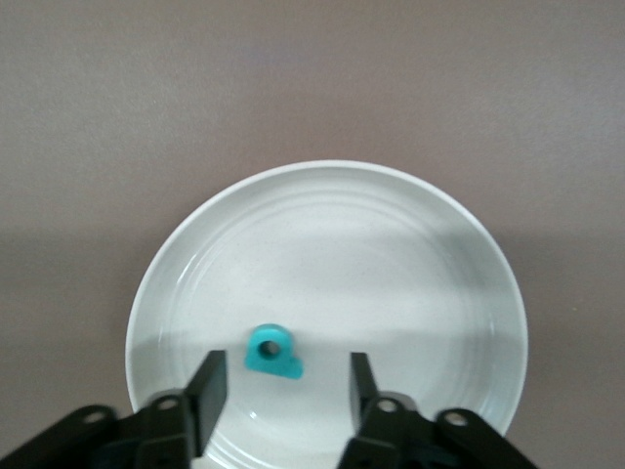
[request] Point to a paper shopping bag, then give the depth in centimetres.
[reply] I can't tell, because I don't see any paper shopping bag.
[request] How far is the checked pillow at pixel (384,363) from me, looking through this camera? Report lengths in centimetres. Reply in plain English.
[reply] There isn't a checked pillow in this view.
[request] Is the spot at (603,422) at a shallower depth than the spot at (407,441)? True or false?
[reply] false
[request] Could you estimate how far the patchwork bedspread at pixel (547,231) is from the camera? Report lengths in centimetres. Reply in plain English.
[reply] I don't see any patchwork bedspread in this image.
